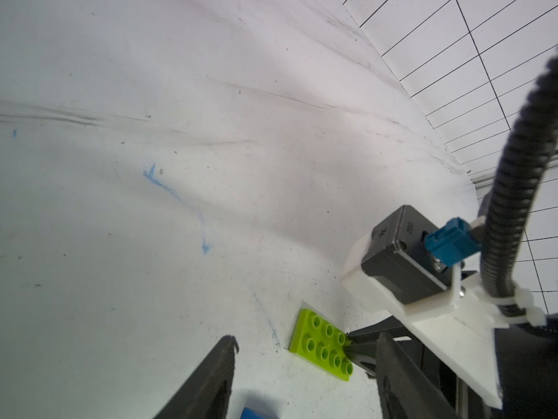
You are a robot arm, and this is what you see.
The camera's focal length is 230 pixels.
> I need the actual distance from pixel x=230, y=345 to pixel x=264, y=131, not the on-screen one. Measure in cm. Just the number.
16.9
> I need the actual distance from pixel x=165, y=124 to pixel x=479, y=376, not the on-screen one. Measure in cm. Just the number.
21.9
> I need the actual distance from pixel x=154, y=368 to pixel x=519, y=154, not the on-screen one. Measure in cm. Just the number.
17.0
